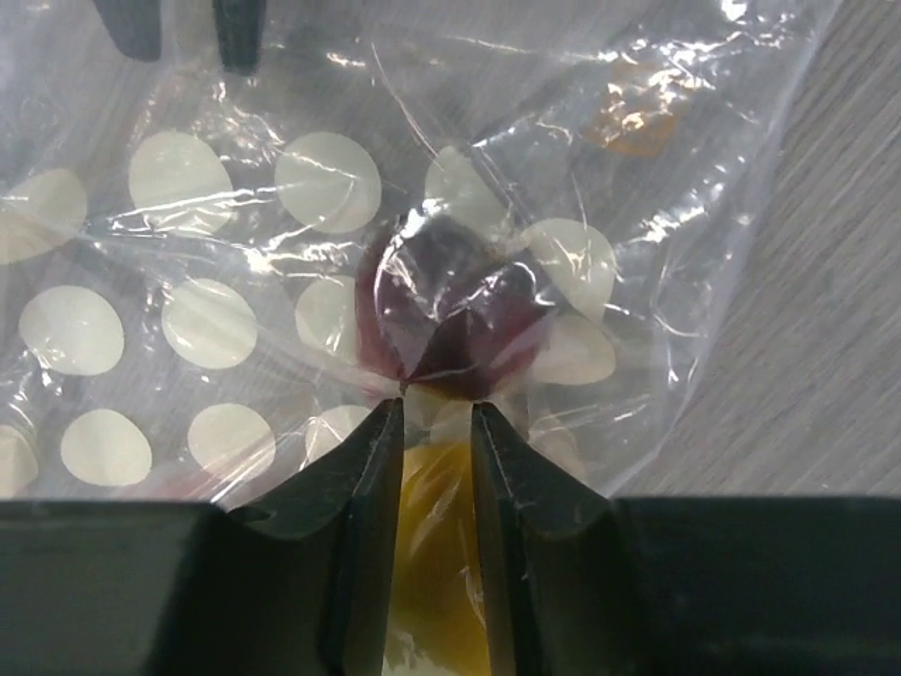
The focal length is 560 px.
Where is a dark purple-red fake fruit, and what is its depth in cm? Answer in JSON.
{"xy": [452, 316], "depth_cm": 14.7}
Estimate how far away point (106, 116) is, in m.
0.148
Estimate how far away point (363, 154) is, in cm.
15.4
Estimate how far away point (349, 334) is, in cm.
17.3
